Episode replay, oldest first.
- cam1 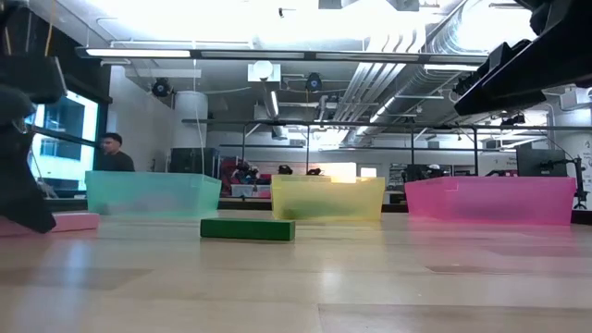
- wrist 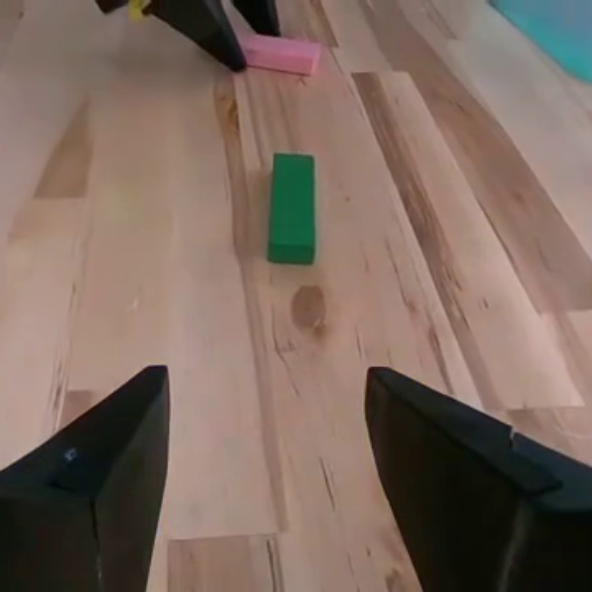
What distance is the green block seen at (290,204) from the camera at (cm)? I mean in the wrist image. 28.4
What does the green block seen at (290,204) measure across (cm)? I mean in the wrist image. 2.3
